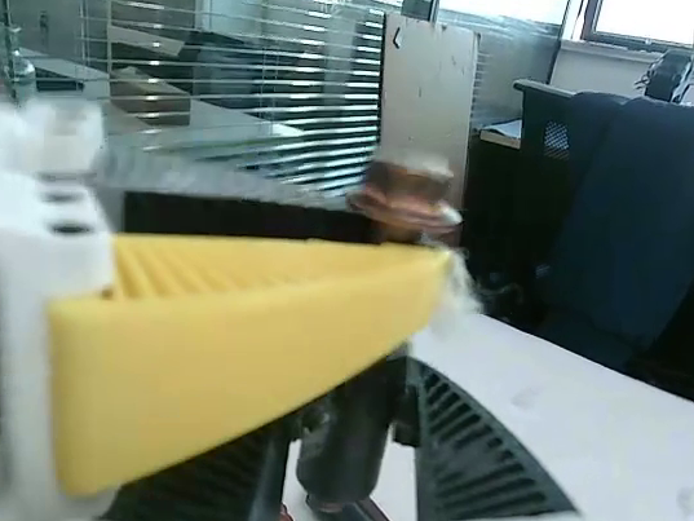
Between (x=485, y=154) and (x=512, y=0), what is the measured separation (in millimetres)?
460

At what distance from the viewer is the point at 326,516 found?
10.57 inches

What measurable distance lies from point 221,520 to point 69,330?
0.035 metres

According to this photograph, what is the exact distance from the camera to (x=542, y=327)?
0.527m

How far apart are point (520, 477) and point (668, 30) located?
2343 millimetres

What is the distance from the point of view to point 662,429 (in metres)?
0.386

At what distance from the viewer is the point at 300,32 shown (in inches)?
44.27

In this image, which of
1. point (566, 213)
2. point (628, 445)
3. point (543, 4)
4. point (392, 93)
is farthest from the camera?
point (543, 4)

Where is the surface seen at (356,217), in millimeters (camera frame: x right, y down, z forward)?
(2, -8, 109)

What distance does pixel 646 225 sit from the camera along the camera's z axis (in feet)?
1.524

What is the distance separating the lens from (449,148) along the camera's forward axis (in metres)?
1.558

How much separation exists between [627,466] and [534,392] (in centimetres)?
7.9

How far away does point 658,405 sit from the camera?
16.29 inches

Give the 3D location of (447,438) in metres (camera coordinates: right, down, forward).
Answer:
(0.017, 0.031, 0.100)

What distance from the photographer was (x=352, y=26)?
1214 mm

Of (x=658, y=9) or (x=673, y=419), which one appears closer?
(x=673, y=419)

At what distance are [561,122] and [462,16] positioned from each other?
115.4 centimetres

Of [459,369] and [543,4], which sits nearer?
[459,369]

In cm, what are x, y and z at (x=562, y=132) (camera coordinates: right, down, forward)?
(20.0, -11.9, 53.4)

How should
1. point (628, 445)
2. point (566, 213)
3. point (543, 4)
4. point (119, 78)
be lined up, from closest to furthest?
point (628, 445)
point (566, 213)
point (119, 78)
point (543, 4)

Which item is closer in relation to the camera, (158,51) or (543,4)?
(158,51)

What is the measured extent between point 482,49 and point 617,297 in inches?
54.35

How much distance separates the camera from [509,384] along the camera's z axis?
1.357 ft
